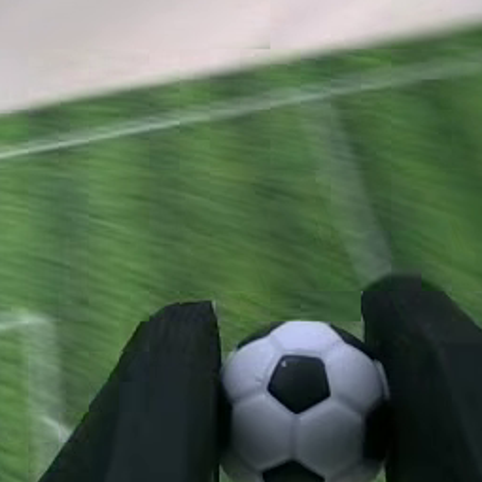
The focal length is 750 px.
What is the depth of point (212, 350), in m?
0.085
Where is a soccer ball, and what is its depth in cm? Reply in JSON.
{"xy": [303, 414], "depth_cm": 8.2}
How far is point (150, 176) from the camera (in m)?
0.185
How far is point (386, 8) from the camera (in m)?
0.215
